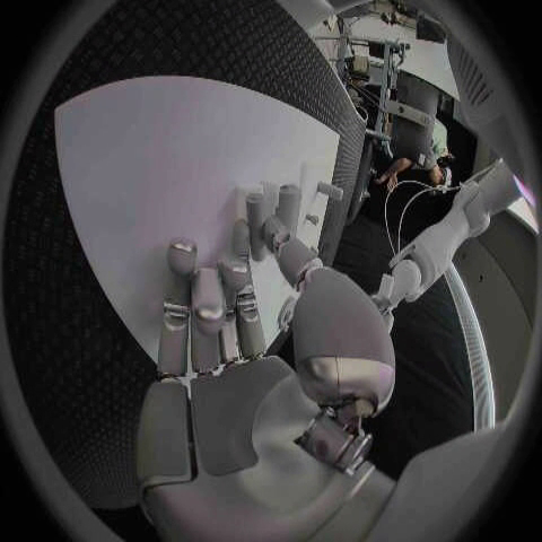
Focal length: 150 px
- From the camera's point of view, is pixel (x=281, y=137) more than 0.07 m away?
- yes
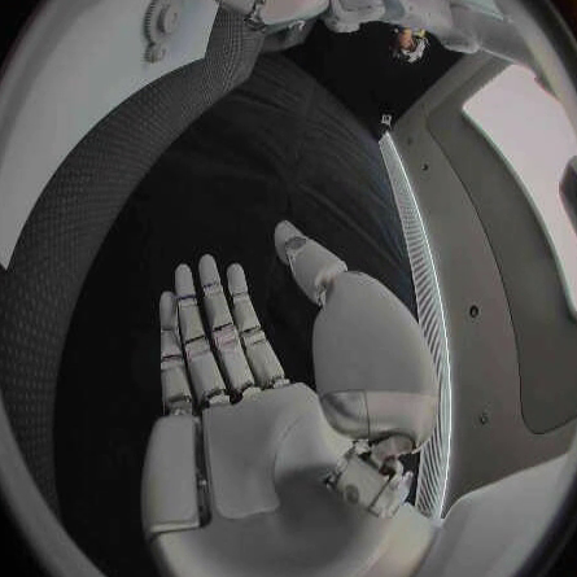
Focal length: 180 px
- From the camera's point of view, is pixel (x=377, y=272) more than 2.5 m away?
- no
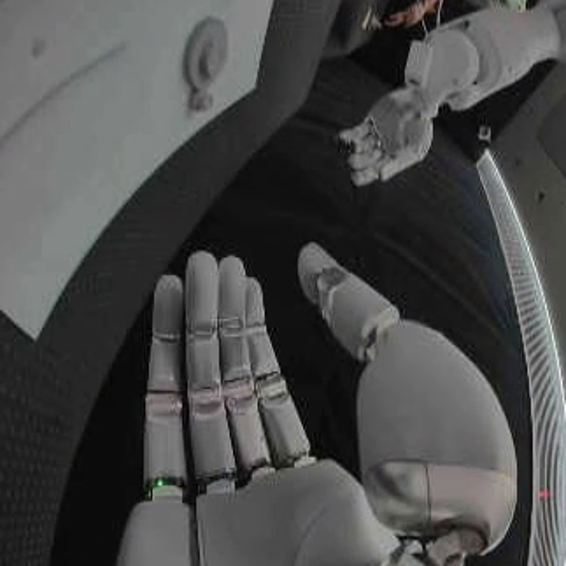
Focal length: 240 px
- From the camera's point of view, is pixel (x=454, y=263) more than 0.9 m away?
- yes
